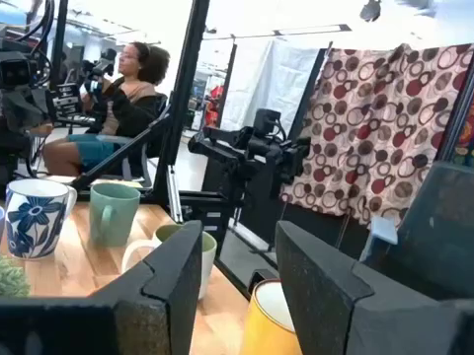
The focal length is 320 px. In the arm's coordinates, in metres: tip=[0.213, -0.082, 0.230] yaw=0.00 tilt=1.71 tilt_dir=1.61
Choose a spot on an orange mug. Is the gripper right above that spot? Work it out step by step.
Orange mug: at (270, 338)
Going straight down, the gripper lands: below the picture
Offset right in the picture ≈ 0.075 m
Offset up in the picture ≈ 0.157 m
Picture right, in the arm's axes = (cos(yaw), sin(yaw)) = (cos(0.00), sin(0.00)) = (1.000, 0.000)
Picture up, in the arm's axes = (-sin(yaw), cos(yaw)) = (0.000, 1.000)
Move = offset right * picture right + offset up * picture up = 0.075 * (1.000, 0.000) + 0.157 * (0.000, 1.000) = (0.075, 0.157) m
Target = tip + move = (0.213, -0.082) + (0.075, 0.157) = (0.288, 0.075) m
Length of the move = sqrt(0.075^2 + 0.157^2) = 0.174 m
Lined up (within 0.02 m)? 0.174 >= 0.02, so no
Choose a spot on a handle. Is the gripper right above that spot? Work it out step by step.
Handle: at (140, 243)
Going straight down, the gripper lands: below the picture
Offset right in the picture ≈ -0.084 m
Offset up in the picture ≈ 0.321 m
Picture right, in the arm's axes = (cos(yaw), sin(yaw)) = (cos(0.00), sin(0.00)) = (1.000, 0.000)
Picture up, in the arm's axes = (-sin(yaw), cos(yaw)) = (0.000, 1.000)
Move = offset right * picture right + offset up * picture up = -0.084 * (1.000, 0.000) + 0.321 * (0.000, 1.000) = (-0.084, 0.321) m
Target = tip + move = (0.213, -0.082) + (-0.084, 0.321) = (0.129, 0.239) m
Length of the move = sqrt((-0.084)^2 + 0.321^2) = 0.332 m
Lined up (within 0.02 m)? 0.332 >= 0.02, so no
